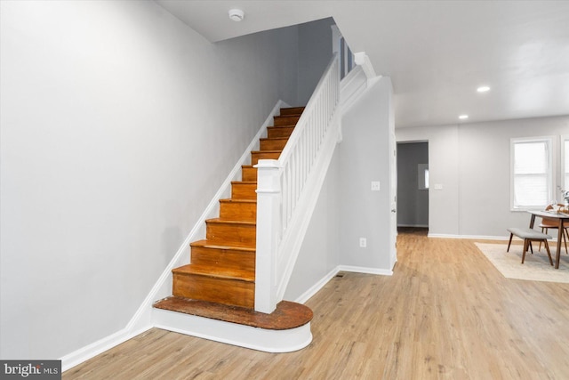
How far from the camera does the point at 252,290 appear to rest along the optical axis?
2.37 m

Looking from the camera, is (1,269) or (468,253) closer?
(1,269)

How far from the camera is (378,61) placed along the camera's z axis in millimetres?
3656

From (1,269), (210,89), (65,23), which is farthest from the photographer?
(210,89)

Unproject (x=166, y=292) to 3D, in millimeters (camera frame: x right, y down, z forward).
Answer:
(-936, 812, 2586)

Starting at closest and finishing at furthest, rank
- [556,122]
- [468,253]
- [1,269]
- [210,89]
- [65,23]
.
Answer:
1. [1,269]
2. [65,23]
3. [210,89]
4. [468,253]
5. [556,122]

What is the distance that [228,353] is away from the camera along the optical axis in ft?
6.64

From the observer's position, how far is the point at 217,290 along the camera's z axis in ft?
8.14

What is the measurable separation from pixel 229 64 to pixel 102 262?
238 centimetres

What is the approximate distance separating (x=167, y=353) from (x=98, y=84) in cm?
174

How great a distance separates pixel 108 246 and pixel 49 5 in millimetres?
1425

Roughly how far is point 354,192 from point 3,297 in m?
3.51

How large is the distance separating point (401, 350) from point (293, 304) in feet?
2.56

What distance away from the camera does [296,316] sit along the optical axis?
2.21 metres

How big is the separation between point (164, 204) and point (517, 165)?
694 centimetres

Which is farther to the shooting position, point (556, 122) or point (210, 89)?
point (556, 122)

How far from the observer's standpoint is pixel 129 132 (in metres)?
2.27

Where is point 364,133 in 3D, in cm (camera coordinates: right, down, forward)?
(102, -73, 415)

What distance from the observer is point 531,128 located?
252 inches

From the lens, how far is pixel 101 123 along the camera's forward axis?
2072mm

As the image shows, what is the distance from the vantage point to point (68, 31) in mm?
1896

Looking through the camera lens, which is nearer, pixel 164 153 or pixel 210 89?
pixel 164 153

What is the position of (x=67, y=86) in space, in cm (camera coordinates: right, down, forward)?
(-126, -60, 188)
